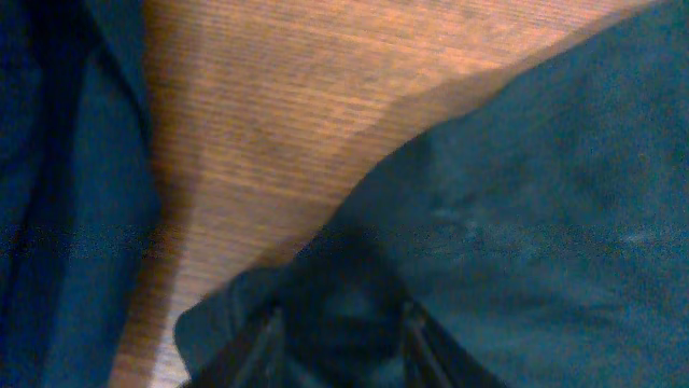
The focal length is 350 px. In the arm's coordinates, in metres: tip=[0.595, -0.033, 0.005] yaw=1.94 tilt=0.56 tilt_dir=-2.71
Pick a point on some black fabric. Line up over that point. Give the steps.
Black fabric: pixel (520, 213)
Spot straight below the gripper: (342, 315)
Error right in the picture: about 0.051 m
Error up in the picture: about 0.029 m
Picture right, in the arm's axes = (cos(yaw), sin(yaw)) = (cos(1.94), sin(1.94)) = (-0.361, 0.933)
Picture up, in the arm's axes = (-sin(yaw), cos(yaw)) = (-0.933, -0.361)
Move = error right * picture right + error up * picture up = 0.051 * (-0.361, 0.933) + 0.029 * (-0.933, -0.361) = (-0.045, 0.037) m
Target = tip + move = (0.595, -0.033) + (-0.045, 0.037) = (0.550, 0.004) m
Length of the move = sqrt((-0.045)^2 + 0.037^2) = 0.058 m
Lined up already (within 0.02 m)? 0.058 >= 0.02, so no
